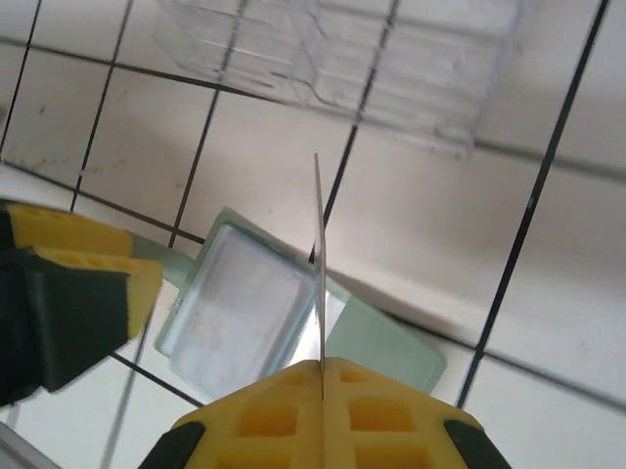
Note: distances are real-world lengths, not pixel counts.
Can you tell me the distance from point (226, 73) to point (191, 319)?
0.531ft

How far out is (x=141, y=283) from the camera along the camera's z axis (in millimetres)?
180

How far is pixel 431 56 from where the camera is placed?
20.7 cm

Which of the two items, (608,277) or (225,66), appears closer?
(608,277)

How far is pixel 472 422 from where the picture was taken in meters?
0.06

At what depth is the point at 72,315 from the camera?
156mm

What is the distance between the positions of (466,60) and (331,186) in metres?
0.10

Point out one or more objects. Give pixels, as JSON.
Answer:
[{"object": "black card", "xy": [320, 265]}]

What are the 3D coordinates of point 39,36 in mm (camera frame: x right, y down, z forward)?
(-227, -168, 318)

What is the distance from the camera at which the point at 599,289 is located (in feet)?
0.58

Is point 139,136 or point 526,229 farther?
point 139,136

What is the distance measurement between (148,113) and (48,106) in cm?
10.5

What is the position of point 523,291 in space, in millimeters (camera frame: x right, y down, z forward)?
(103, 26, 187)

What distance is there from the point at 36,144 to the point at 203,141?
164 mm

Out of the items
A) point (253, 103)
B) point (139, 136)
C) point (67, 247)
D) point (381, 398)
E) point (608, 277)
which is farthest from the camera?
point (139, 136)

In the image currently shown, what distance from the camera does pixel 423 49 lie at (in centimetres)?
20.9

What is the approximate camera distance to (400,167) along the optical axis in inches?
8.32

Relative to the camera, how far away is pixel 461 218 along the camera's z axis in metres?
0.20
